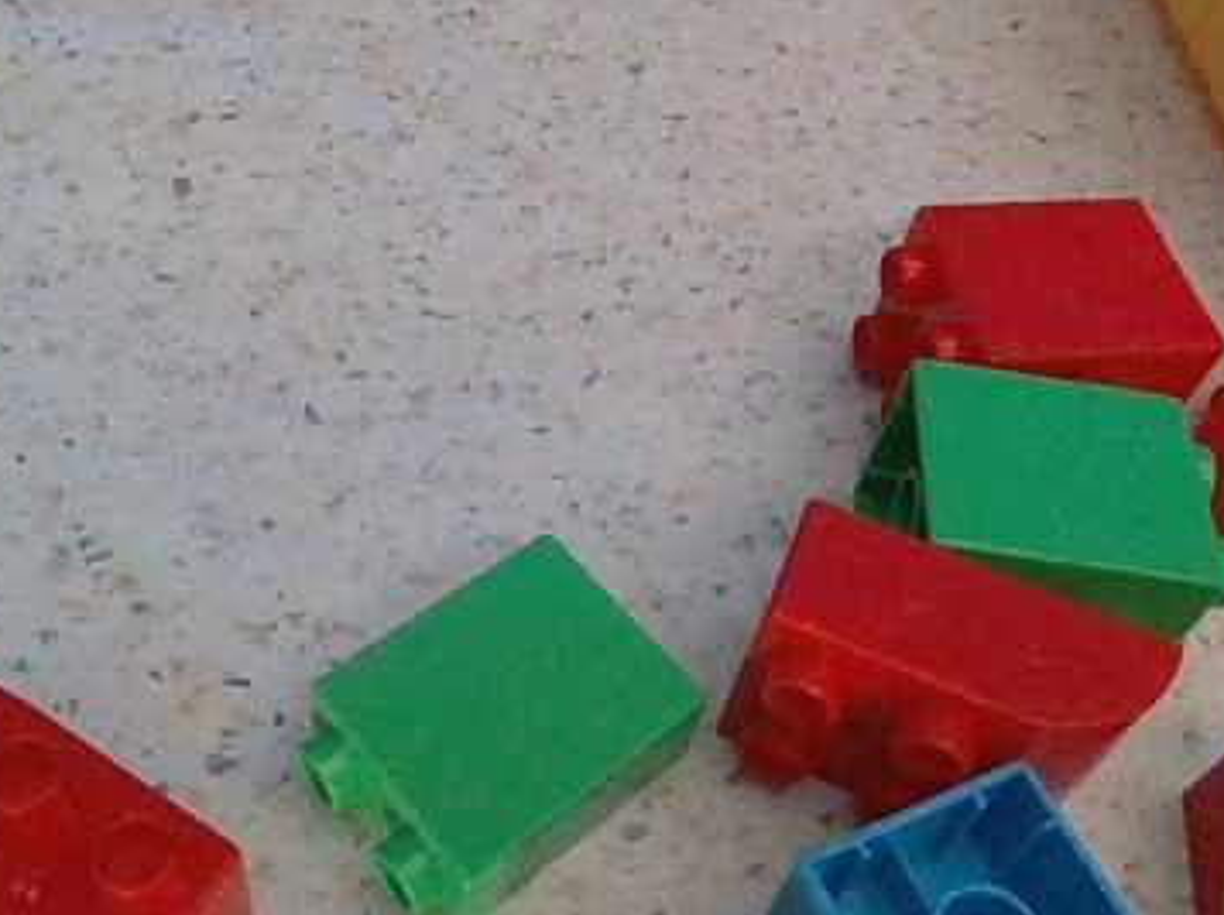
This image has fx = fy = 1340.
<question>With image x growing to the right, if the target is the green brick at column 498, row 724 and the gripper is at the red brick at column 66, row 903, is the error (target x minus gripper x) positive or negative?</question>
<answer>Positive</answer>
<question>To make space for a caption beside the red brick at column 66, row 903, away from the green brick at column 498, row 724, should the image be padded on the left or right edge?</question>
<answer>Left</answer>
